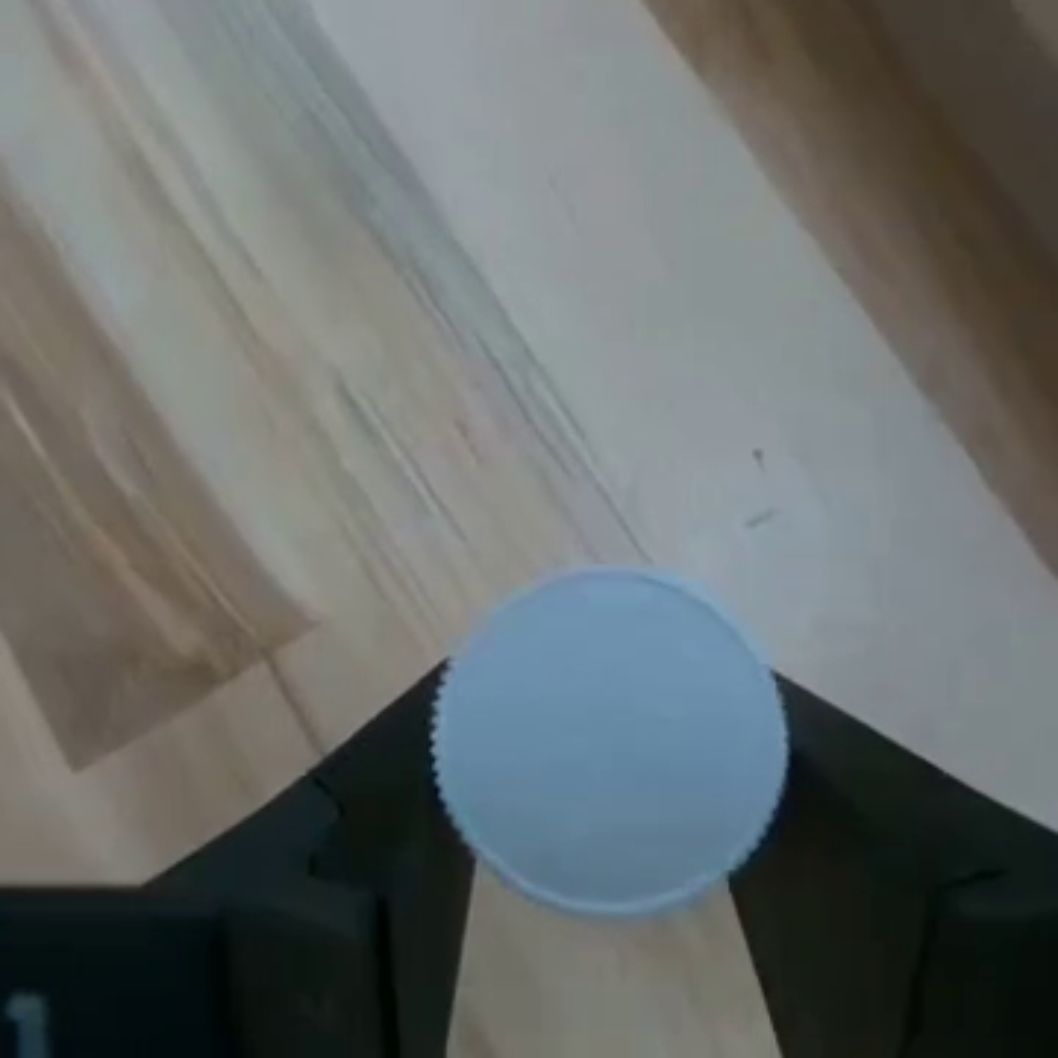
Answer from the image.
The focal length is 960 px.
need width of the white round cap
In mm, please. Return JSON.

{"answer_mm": 25}

